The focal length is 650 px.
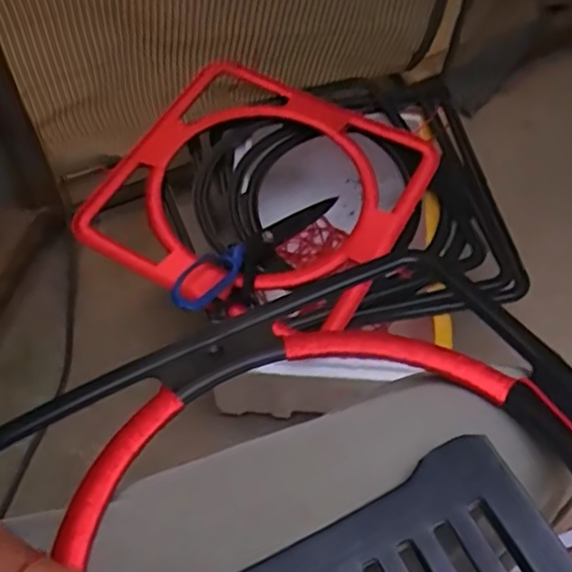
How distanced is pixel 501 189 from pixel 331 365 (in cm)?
44.6

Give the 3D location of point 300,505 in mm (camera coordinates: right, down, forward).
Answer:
(7, 111, 328)

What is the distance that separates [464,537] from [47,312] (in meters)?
0.756

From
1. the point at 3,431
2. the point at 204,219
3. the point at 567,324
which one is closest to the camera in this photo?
the point at 3,431

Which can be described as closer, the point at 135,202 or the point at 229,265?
the point at 229,265

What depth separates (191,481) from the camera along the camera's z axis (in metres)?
0.349

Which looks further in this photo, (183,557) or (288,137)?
(288,137)

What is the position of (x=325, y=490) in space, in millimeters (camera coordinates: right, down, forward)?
(20, 104, 330)

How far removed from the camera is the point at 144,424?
1.154ft

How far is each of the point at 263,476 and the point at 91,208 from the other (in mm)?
500

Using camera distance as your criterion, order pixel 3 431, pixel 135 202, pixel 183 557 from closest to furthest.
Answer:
pixel 183 557
pixel 3 431
pixel 135 202

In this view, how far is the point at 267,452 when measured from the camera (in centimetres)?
35.6

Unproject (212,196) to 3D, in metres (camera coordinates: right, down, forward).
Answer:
(-0.092, -0.111, 0.809)

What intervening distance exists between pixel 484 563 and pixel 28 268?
77.4cm

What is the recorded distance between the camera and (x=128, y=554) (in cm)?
32.0

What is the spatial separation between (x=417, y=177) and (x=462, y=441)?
52.7cm

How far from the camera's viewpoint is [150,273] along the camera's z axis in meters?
0.734

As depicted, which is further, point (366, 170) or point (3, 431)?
point (366, 170)

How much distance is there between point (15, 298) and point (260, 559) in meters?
0.682

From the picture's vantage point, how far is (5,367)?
85.2 centimetres

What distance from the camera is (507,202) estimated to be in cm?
95.8

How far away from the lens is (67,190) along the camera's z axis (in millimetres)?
997

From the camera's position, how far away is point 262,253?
0.735m
